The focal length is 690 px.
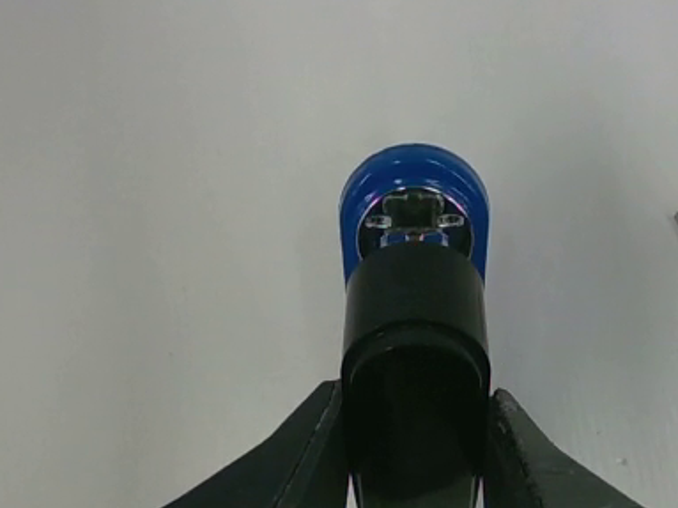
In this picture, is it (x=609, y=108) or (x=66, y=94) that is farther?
(x=66, y=94)

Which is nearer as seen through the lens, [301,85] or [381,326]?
[381,326]

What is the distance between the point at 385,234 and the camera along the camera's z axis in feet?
0.52

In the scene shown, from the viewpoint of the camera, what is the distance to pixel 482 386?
118 millimetres

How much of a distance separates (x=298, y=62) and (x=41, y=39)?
0.406 feet

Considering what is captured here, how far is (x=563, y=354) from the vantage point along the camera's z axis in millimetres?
237

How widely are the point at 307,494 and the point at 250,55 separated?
0.772ft

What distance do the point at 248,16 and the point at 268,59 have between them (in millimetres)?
21

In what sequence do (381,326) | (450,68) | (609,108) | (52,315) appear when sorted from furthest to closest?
1. (52,315)
2. (450,68)
3. (609,108)
4. (381,326)

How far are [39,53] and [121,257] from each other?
10.4 cm

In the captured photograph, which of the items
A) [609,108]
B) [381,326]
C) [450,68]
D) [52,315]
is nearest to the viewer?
[381,326]

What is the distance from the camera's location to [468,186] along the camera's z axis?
15.5 centimetres

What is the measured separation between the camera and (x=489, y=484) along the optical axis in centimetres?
13.0

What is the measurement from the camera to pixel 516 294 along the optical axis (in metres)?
0.25

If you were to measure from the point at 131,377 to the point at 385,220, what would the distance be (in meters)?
0.17

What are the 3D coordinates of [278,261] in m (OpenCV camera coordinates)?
(-0.023, 0.003, 0.276)

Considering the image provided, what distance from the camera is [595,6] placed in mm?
257

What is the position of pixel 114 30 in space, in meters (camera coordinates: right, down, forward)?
(-0.096, -0.096, 0.319)

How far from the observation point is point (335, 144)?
27.8 centimetres

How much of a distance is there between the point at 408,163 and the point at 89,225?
0.624ft

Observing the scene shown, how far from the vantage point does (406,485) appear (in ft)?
0.41

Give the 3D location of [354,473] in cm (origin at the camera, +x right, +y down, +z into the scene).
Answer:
(0.3, 4.1, 12.8)

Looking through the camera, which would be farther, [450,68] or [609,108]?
[450,68]
